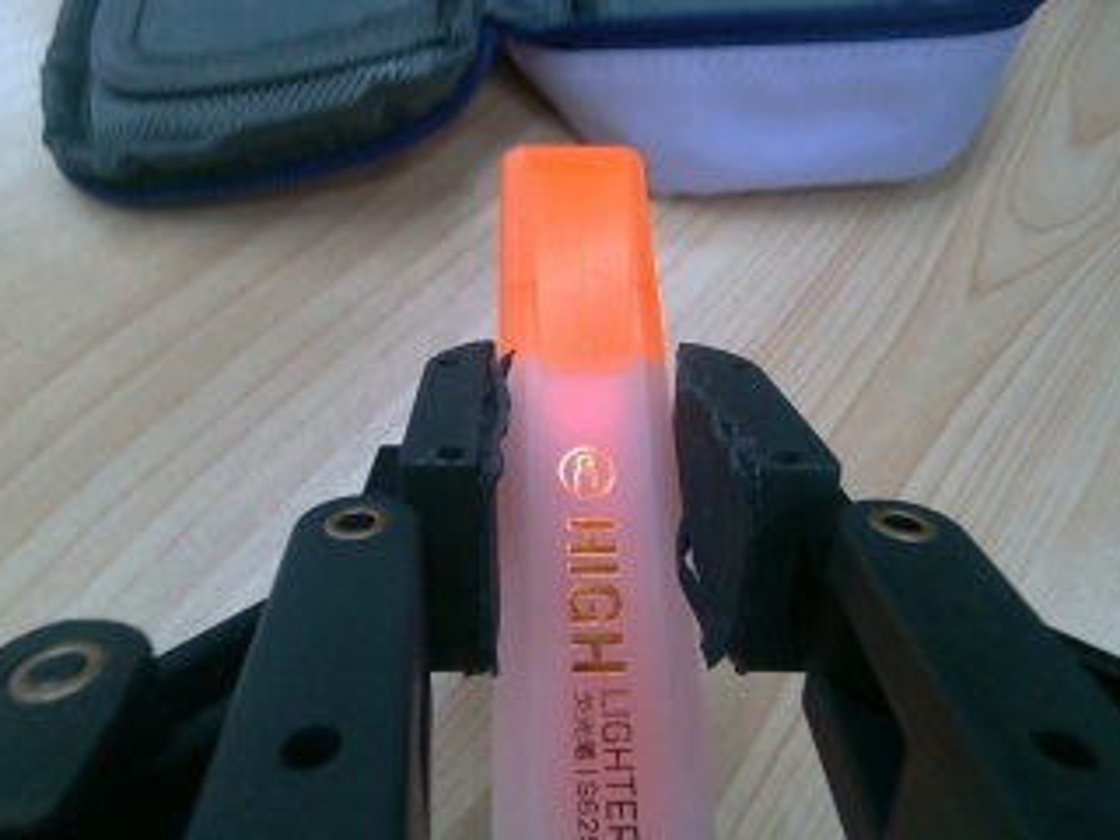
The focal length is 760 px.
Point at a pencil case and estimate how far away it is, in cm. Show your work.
Pixel: (232, 96)
Edge pixels: (43, 101), (992, 101)
Size in the image = 992 - 43 = 949 px
Actual size ~ 21.6 cm
Depth = focal length * actual size / size in the image = 760 * 21.6 / 949 = 17.3 cm
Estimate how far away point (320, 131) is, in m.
0.153
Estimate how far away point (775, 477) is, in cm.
7.6
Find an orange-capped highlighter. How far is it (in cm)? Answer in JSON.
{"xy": [596, 708], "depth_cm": 8.6}
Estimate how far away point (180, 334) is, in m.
0.155
